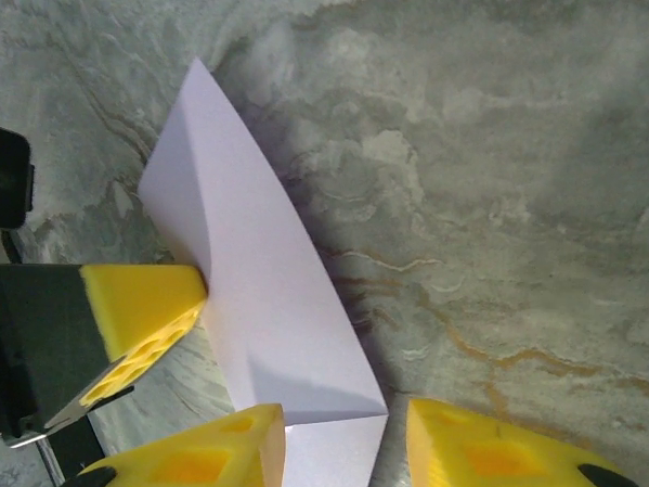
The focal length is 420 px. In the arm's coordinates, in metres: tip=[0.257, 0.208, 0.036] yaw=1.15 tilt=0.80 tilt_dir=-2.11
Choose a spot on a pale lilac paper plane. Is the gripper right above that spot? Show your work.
Pale lilac paper plane: pixel (283, 338)
Going straight down, the gripper lands at: (406, 378)
Offset right in the image ≈ -0.046 m
Offset up in the image ≈ -0.005 m, ignoring height (the point only appears above the landing spot because of the viewpoint)
Image right, in the arm's axes = (cos(yaw), sin(yaw)) = (cos(1.15), sin(1.15)) = (0.408, 0.913)
Image up, in the arm's axes = (-sin(yaw), cos(yaw)) = (-0.913, 0.408)
Move = offset right × image right + offset up × image up = -0.046 × (0.408, 0.913) + (-0.005) × (-0.913, 0.408) = (-0.014, -0.044) m
New position = tip + move = (0.257, 0.208) + (-0.014, -0.044) = (0.243, 0.164) m
Length of the move = √((-0.014)² + (-0.044)²) = 0.046 m
Lined up (within 0.02 m)? 0.046 ≥ 0.02, so no
